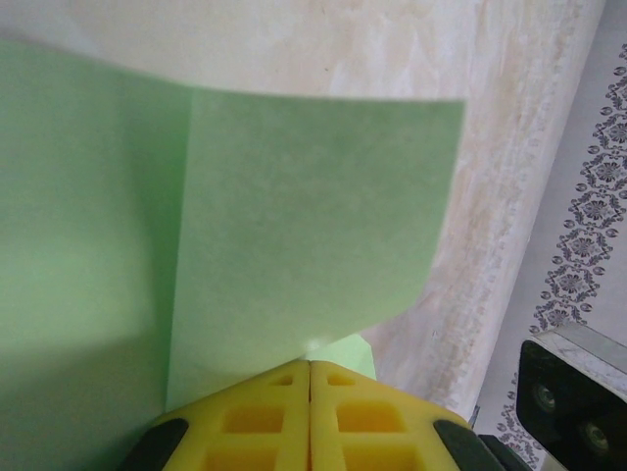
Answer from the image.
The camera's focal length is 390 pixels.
* **fingertip distance (the paper near 304,216):** 4.4 cm
